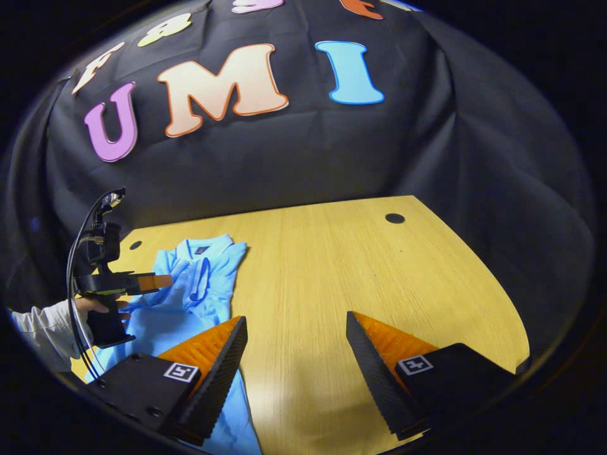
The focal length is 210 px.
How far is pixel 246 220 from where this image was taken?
0.559 meters

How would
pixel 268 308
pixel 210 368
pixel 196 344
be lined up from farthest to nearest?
pixel 268 308 → pixel 196 344 → pixel 210 368

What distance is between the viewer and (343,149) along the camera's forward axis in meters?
0.525

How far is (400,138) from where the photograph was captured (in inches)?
20.44

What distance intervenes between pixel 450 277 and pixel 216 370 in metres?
0.385

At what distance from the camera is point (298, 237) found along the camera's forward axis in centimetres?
45.9

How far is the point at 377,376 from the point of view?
0.068 metres

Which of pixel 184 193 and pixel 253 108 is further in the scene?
pixel 184 193

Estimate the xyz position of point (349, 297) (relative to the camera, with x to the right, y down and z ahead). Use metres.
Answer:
(0.076, 0.126, 0.301)

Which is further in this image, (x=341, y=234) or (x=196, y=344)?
(x=341, y=234)

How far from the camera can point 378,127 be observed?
0.494 m

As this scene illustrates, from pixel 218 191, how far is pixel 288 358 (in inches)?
20.71

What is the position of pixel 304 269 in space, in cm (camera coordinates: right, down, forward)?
(0.2, 8.9, 36.9)

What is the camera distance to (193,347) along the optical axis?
3.30 inches

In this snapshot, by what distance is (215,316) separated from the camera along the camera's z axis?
0.278 metres

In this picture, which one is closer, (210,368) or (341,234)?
(210,368)

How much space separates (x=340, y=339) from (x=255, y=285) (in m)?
0.184

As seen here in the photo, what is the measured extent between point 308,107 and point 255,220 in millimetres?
387

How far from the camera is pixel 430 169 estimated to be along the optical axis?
59.0 cm

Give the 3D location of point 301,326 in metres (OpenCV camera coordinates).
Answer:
(-0.001, 0.164, 0.265)

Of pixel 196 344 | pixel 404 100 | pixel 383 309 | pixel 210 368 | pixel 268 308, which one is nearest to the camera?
pixel 210 368

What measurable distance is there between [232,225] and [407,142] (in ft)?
2.002

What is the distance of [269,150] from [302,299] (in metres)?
0.430
